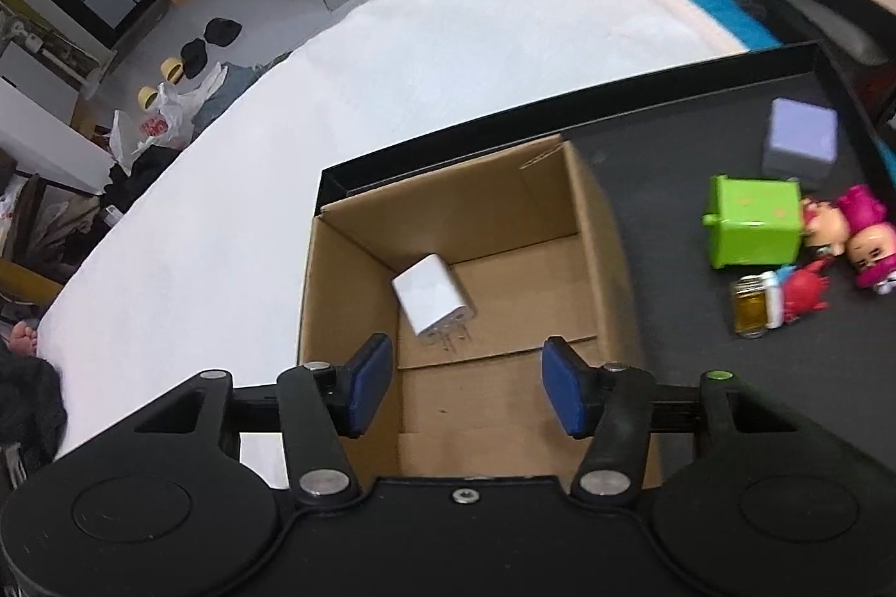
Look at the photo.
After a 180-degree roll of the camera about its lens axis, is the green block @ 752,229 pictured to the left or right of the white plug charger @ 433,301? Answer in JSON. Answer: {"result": "left"}
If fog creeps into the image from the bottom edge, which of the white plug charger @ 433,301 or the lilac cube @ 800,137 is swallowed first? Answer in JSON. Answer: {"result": "the white plug charger"}
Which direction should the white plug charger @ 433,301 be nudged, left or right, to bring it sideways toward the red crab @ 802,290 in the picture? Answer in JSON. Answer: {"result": "right"}
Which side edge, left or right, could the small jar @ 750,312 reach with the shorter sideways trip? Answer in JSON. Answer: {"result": "right"}
